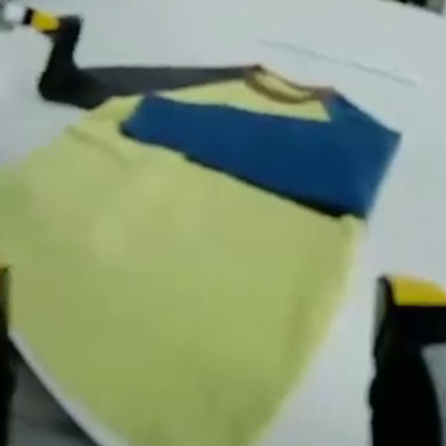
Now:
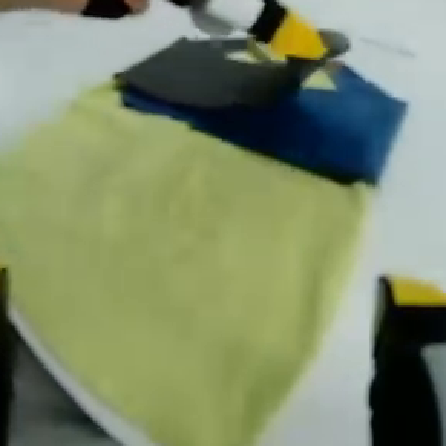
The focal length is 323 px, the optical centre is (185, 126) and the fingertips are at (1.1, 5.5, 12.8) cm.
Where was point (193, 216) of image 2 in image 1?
[187, 243]
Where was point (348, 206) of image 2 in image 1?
[337, 238]
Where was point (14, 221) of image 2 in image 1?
[12, 240]
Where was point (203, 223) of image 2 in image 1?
[195, 249]
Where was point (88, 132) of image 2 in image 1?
[87, 157]
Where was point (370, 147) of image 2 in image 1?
[361, 179]
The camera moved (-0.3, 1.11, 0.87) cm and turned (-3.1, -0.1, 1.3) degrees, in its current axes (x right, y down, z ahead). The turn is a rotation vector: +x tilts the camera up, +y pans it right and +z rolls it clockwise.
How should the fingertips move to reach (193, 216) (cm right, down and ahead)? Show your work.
Match in image 1: (187, 243)
Lens distortion: small
Corrected for the turn = (187, 243) rotated by (3.1, 0.1, -1.3) degrees = (190, 224)
Shift in y = 224 − 216 = 8 px, too small to triangulate
Depth by eye ≈ 24.0 cm
Right of the camera ≈ 0.7 cm
Down from the camera ≈ 6.9 cm
From the fingertips = (right, down, depth) − fingertips = (0.7, 6.9, 24.0) − (1.1, 5.5, 12.8) = (-0.4, 1.4, 11.2) cm
Is that point where the fingertips would close? no
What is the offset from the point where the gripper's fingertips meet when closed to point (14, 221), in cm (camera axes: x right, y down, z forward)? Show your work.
Match in image 1: (12, 240)
Lens distortion: too large to triangulate
Depth by eye ≈ 25.0 cm
Right of the camera ≈ -15.2 cm
Down from the camera ≈ 8.4 cm
From the fingertips = (right, down, depth) − fingertips = (-15.2, 8.4, 25.0) − (1.1, 5.5, 12.8) = (-16.3, 2.9, 12.2) cm
Is that point where the fingertips would close? no
